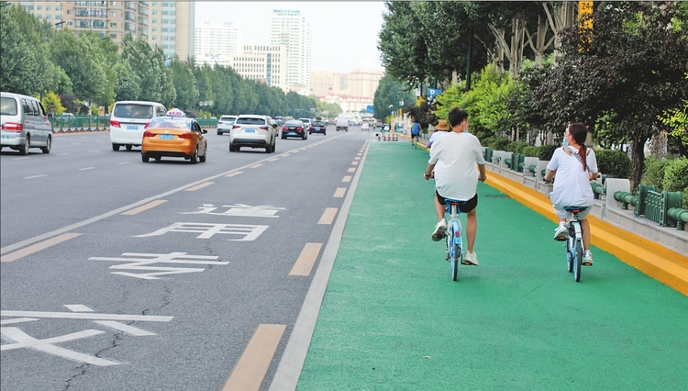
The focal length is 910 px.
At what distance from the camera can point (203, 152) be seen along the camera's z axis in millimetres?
27328

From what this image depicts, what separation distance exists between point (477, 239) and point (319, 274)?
350cm

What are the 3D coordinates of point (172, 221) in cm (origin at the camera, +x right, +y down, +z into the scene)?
(-228, 35, 1211)

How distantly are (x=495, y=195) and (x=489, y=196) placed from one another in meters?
0.32

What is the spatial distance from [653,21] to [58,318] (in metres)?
11.9

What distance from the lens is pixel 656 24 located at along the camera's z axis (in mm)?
15023

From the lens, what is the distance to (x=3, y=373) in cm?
509

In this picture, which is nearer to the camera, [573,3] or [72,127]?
[573,3]

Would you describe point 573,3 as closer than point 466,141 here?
No

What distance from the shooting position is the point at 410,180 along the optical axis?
2202cm

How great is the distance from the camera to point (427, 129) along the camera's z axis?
61.1 metres

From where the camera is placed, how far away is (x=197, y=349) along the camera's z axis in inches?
220

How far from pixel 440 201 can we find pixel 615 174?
836 centimetres

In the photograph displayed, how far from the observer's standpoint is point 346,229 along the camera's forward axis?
11664mm

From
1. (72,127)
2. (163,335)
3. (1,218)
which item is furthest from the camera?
(72,127)

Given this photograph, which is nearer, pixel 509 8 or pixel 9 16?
pixel 509 8

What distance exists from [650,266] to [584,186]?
993mm

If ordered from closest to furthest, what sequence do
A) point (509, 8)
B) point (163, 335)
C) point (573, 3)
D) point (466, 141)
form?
1. point (163, 335)
2. point (466, 141)
3. point (573, 3)
4. point (509, 8)

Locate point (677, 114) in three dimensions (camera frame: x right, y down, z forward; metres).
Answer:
(3.80, -0.93, 10.35)

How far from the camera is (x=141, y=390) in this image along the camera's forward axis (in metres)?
4.73

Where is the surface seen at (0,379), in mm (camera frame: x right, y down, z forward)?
(-1882, 1008, 4977)

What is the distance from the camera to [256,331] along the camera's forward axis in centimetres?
602

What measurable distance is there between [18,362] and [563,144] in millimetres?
5577
